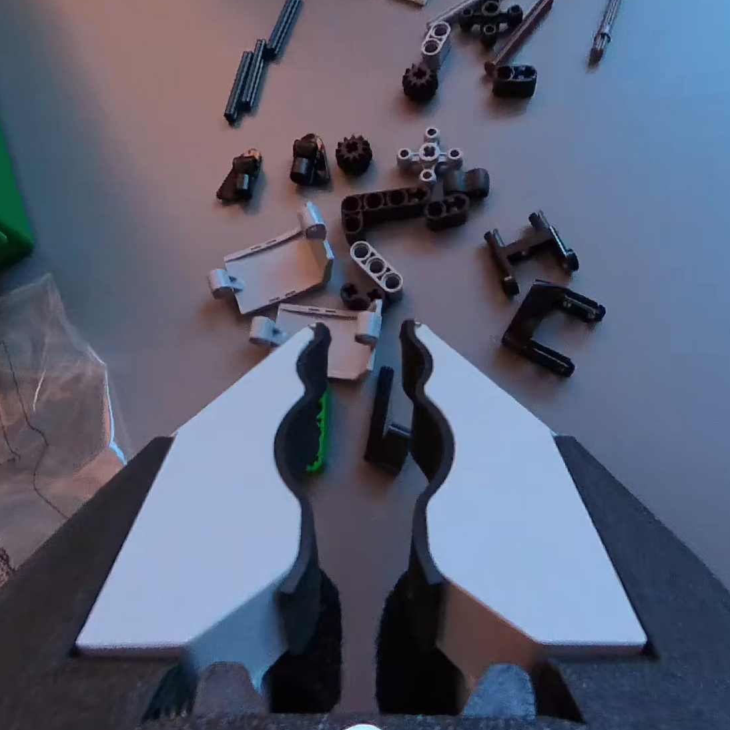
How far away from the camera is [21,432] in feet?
0.599

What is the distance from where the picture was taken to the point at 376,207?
18.7 cm

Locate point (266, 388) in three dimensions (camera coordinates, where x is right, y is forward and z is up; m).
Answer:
(-0.019, 0.108, -0.005)

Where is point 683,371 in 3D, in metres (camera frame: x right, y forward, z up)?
(0.098, 0.163, -0.003)

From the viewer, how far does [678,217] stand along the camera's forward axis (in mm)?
178

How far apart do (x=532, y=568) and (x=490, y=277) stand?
0.126 m

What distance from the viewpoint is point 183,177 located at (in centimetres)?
21.5

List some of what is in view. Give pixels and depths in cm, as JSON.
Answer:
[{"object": "flat grey hinged panel", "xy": [279, 273], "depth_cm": 19.2}]

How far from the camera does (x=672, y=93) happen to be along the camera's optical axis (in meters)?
0.191

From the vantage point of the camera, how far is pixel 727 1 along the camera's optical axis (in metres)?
0.199

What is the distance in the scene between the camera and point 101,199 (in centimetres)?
21.8

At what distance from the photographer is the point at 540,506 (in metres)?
0.081

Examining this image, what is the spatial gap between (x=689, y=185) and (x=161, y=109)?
203 millimetres
